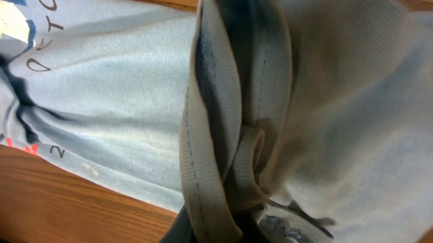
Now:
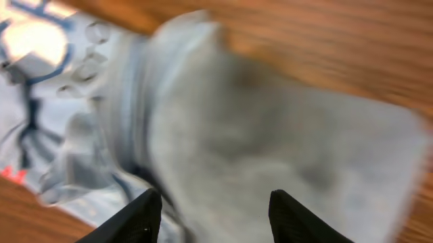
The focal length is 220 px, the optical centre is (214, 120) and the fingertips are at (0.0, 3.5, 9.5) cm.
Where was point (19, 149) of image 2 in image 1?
[22, 125]
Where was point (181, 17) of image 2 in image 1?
out of view
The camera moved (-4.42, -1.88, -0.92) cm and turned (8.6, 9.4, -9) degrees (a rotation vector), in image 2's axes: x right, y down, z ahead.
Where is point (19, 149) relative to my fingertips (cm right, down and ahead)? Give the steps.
Same point in image 1: (22, 125)
Lens distortion: small
Without the rotation = (22, 125) rotated by (-8.6, -9.4, 9) degrees = (-55, 123)
Disparity in x = -55 - 19 = -74 px
Pixels from centre = -55 - 214 = -269 px
Depth = (focal length · move right - pixels from centre · move ahead) / disparity = (220 · (-4.42) - (-269) · (-0.92)) / (-74) = (-972.4 - 247.48) / (-74) = -1219.88 / (-74) = 16.5 cm
Right of the camera ≈ -14.8 cm
Down from the camera ≈ 2.2 cm
From the fingertips = (right, down, depth) - fingertips = (-14.8, 2.2, 16.5) - (0.0, 3.5, 9.5) = (-14.8, -1.3, 7.0) cm
Between the fingers? no
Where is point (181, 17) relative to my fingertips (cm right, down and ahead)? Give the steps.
Same point in image 1: out of view, so can't triangulate
Estimated depth ≈ 14.3 cm
Right of the camera = (x - centre x) · depth / focal length = (181 - 214) · 14.3 / 220 = -2.1 cm
Down from the camera = (y - centre y) · depth / focal length = (17 - 120) · 14.3 / 220 = -6.7 cm
From the fingertips = (right, down, depth) - fingertips = (-2.1, -6.7, 14.3) - (0.0, 3.5, 9.5) = (-2.1, -10.2, 4.8) cm
Between the fingers? no
